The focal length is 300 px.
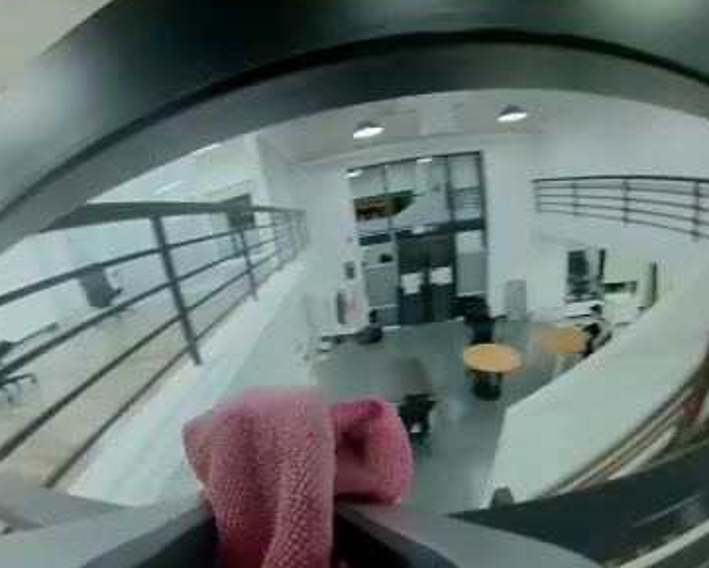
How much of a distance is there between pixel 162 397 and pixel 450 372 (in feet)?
20.42

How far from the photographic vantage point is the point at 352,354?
7.54 m

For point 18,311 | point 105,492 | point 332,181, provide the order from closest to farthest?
point 105,492
point 18,311
point 332,181

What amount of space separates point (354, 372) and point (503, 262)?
5181 millimetres

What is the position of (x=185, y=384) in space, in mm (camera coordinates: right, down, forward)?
(-834, 488, 1254)

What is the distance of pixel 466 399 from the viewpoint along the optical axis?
5.43 metres

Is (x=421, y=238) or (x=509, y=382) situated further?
(x=421, y=238)

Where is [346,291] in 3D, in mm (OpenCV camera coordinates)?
(-200, 203, 8073)

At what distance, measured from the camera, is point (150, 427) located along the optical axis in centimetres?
91.4

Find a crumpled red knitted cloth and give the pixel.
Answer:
(281,498)

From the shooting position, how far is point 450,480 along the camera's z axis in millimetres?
3707

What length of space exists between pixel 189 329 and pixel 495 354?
5.34 m

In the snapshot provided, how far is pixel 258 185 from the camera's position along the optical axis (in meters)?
4.46

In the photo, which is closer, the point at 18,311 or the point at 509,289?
the point at 18,311

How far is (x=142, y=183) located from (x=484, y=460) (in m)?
7.21

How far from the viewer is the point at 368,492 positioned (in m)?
0.14

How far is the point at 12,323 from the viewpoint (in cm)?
341.5

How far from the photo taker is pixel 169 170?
170.50 inches
